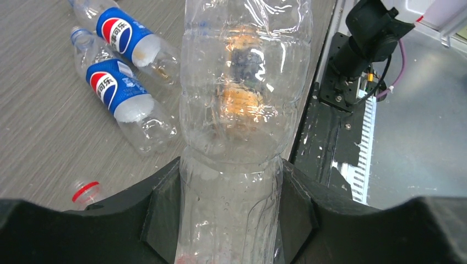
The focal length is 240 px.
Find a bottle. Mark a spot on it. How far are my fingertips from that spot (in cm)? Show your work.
Where the fingertips would meet: at (228, 162), depth ≈ 14.9 cm
Bottle: at (148, 128), depth ≈ 28.6 cm
Forward = object depth − fingertip depth = 28.6 − 14.9 = 13.7 cm
Right of the fingertips ≈ -9.9 cm
Down from the fingertips ≈ -2.3 cm
Straight-line distance = √(forward² + right² + down²) = √(13.7² + (-9.9)² + (-2.3)²) = 17.1 cm
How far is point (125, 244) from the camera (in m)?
0.06
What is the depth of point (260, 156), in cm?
11.0
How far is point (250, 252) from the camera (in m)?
0.12
